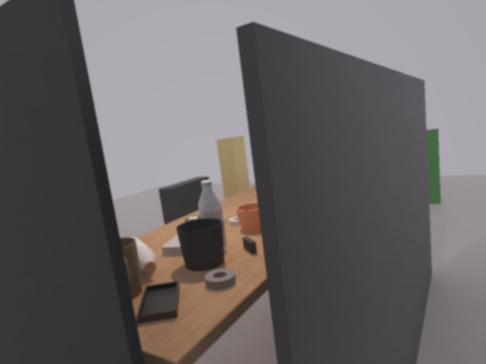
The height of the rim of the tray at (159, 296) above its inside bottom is 0.5 in.
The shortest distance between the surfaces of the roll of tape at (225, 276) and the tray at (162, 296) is 2.3 in.
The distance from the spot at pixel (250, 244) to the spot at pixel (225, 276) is 7.0 in.
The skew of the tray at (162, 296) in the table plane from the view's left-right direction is 82 deg.
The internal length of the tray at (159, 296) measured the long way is 5.0 in.
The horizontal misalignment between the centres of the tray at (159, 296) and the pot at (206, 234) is 8.6 in.
